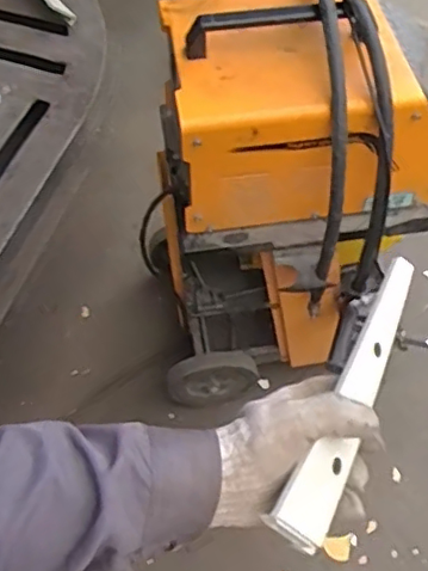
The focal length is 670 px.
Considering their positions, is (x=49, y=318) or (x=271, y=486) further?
(x=49, y=318)

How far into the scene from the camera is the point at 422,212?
42.83 inches

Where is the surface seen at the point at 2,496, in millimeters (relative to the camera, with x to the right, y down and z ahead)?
(-130, 128, 429)

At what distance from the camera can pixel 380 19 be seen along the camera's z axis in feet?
3.071

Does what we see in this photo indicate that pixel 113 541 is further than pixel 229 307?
No

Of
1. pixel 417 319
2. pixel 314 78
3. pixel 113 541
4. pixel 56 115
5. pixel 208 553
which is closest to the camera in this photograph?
pixel 113 541

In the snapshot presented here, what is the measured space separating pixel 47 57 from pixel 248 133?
2.283ft

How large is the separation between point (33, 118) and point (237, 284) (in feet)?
1.697

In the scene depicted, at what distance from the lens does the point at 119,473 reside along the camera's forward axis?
43.3 centimetres

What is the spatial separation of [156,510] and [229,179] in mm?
593

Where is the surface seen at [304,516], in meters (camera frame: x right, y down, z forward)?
(0.058, 0.147, 0.453)

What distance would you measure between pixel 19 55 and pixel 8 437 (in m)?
1.080

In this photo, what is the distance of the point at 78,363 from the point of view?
1.706 metres

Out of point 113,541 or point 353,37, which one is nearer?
point 113,541

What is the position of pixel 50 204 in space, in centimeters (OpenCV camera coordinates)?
(-32.1, -16.0, 129.8)

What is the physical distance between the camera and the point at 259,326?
1.427 metres

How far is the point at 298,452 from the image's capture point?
0.459m

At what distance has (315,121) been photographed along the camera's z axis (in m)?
0.884

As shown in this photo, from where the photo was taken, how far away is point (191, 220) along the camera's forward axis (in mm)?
1026

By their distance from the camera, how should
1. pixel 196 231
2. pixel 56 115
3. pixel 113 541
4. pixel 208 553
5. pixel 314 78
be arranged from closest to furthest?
pixel 113 541
pixel 314 78
pixel 196 231
pixel 56 115
pixel 208 553

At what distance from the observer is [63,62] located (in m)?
1.359

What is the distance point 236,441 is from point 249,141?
524 millimetres

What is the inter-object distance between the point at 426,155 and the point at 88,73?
27.63 inches
